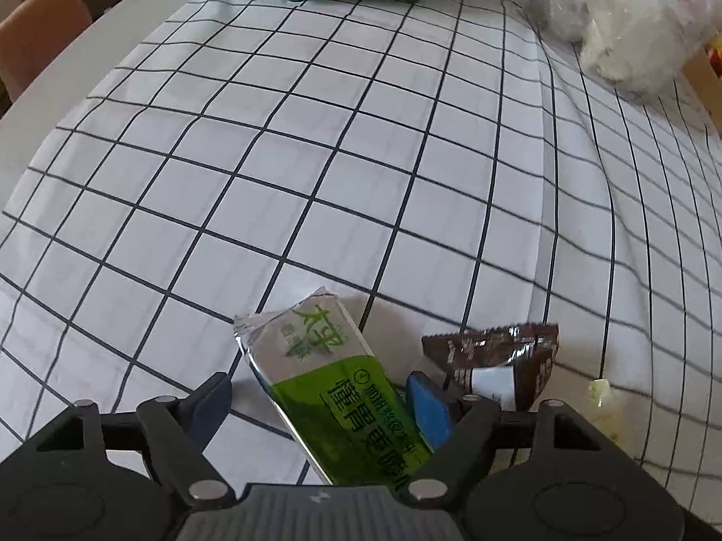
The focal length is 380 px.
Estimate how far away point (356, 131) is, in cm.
21.0
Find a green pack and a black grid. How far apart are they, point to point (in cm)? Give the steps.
Green pack: at (307, 355), depth ≈ 14.2 cm
Black grid: at (429, 164), depth ≈ 20.2 cm
Difference in the image plane ≈ 12.0 cm
Depth difference = 20.2 − 14.2 = 6.0 cm
Distance = √(difference in the image plane² + depth difference²) = √(12.0² + 6.0²) = 13.4 cm
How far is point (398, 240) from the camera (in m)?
0.185
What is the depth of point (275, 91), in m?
0.223
